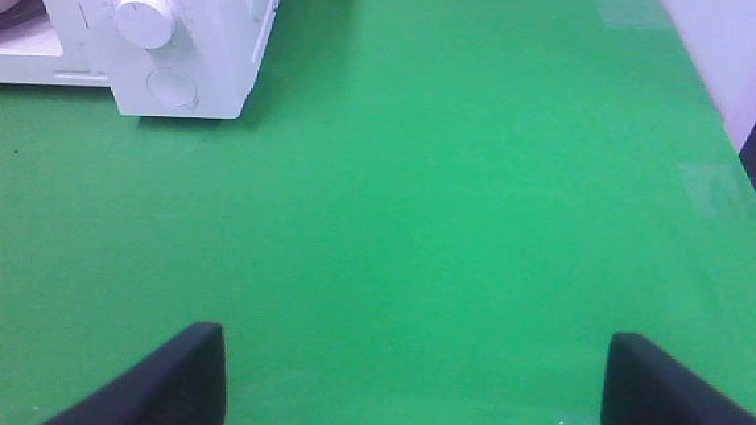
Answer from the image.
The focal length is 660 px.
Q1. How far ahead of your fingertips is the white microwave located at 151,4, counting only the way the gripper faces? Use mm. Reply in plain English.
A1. Ignoring sideways offset, the white microwave located at 151,4 is ahead of the fingertips along the approach axis by 344 mm.

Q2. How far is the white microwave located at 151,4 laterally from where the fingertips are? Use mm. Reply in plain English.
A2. Compared with the fingertips, the white microwave located at 151,4 sits off to the side by 167 mm to the left.

